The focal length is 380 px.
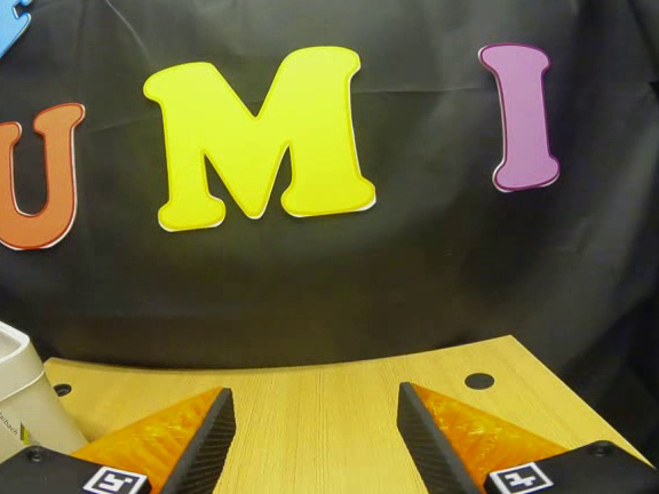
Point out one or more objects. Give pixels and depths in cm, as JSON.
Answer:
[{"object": "wooden tabletop", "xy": [316, 484], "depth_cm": 40.8}, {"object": "black cloth wall", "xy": [612, 241], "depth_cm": 65.1}]

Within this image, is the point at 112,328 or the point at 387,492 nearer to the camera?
the point at 387,492

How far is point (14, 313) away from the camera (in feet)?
1.875

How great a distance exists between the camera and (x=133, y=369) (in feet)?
2.166

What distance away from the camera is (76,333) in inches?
23.75

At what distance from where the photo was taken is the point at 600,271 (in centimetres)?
67.0

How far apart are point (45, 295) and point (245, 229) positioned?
18.22 inches

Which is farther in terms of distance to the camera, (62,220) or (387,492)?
(62,220)

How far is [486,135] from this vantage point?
56.9 cm

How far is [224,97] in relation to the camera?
0.523 m

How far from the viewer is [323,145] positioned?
0.556m

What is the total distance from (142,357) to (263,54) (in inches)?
26.80

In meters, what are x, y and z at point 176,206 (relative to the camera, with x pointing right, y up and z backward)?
(-0.253, 0.075, -0.562)

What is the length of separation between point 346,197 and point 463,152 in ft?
0.735

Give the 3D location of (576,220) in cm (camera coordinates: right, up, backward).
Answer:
(51.2, 5.6, -62.9)

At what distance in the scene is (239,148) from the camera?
547 mm

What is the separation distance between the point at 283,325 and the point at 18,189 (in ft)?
1.953
